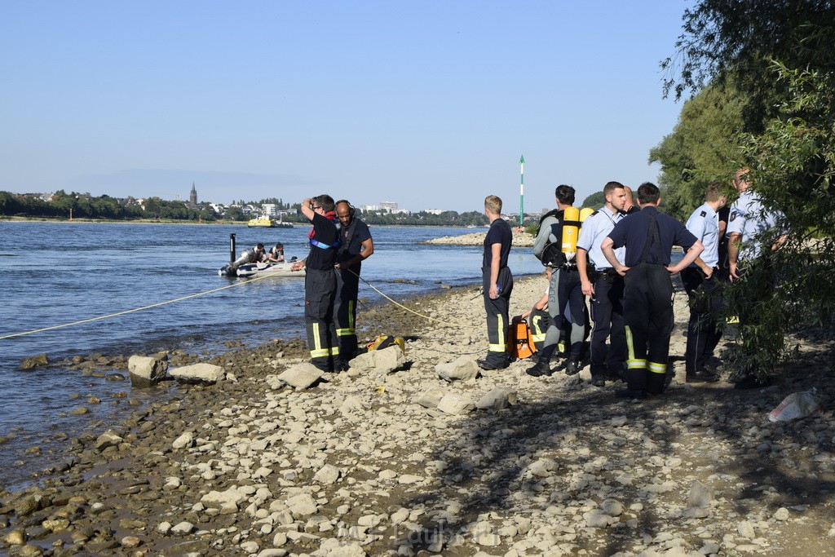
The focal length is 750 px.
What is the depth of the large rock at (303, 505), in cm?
530.5
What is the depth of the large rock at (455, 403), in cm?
739.8
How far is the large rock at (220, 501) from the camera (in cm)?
556.6
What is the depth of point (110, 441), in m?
7.113
